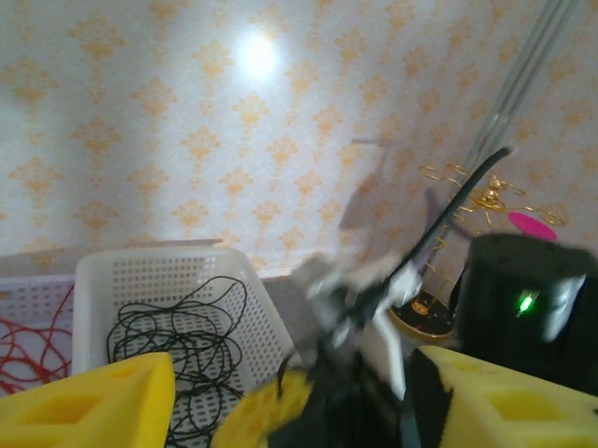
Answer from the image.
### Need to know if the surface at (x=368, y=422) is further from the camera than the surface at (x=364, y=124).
No

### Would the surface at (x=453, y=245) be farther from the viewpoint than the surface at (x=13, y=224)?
Yes

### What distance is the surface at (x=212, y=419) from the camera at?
50.5 centimeters

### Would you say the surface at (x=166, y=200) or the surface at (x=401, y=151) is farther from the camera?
The surface at (x=401, y=151)

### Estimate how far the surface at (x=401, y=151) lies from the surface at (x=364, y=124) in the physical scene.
12.3 centimeters

